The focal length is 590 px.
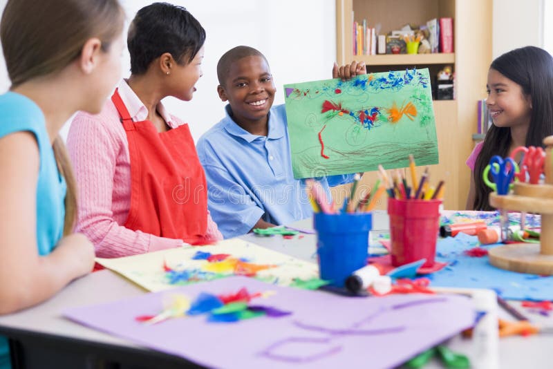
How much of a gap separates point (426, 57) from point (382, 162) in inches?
103

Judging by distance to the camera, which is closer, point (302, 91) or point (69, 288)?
point (69, 288)

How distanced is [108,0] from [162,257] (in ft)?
1.55

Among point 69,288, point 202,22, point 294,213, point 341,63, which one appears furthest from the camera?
point 341,63

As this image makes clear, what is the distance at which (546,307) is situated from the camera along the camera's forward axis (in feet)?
2.62

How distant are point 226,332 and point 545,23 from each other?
421 centimetres

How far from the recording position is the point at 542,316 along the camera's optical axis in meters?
0.78

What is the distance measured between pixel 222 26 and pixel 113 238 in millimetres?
1729

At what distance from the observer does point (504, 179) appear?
103 centimetres

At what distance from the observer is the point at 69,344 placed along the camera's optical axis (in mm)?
710

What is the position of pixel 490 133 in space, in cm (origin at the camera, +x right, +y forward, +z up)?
(80, 222, 19)

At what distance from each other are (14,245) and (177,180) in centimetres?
81

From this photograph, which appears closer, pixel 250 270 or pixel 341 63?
pixel 250 270

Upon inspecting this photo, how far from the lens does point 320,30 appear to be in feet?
12.8

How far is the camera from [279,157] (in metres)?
2.10

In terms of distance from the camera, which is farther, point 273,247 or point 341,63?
point 341,63

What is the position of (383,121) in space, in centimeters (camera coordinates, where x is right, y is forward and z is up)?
(32, 179, 19)

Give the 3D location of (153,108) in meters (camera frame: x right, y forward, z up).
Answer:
(-0.35, 1.69, 0.22)

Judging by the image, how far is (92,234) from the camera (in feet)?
4.43

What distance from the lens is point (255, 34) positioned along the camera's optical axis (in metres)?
3.15

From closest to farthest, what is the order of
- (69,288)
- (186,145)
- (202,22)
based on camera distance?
(69,288) → (186,145) → (202,22)

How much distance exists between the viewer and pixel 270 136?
6.94 feet

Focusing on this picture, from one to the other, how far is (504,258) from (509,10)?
3.68 m
